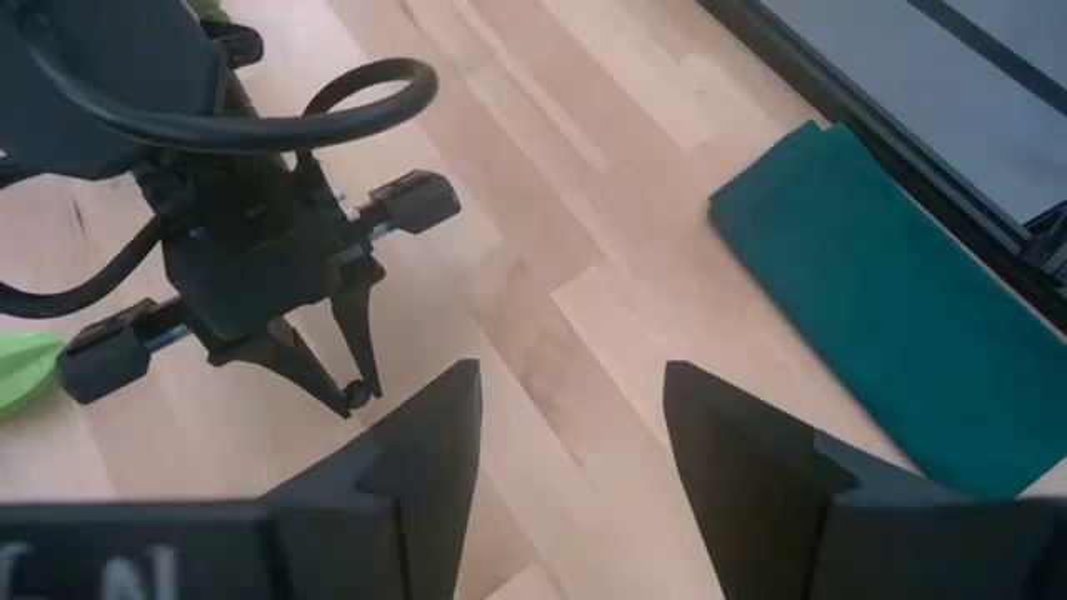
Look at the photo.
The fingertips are 22.2 centimetres off the table.
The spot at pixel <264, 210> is 16.2 centimetres above the table.
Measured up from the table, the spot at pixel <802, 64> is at 2.0 centimetres.
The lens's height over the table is 33.2 centimetres.
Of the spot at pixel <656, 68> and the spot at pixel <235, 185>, the spot at pixel <235, 185> is higher.
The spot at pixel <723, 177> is 0.0 centimetres above the table.
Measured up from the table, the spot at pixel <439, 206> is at 9.9 centimetres.
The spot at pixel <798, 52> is 1.9 centimetres above the table.
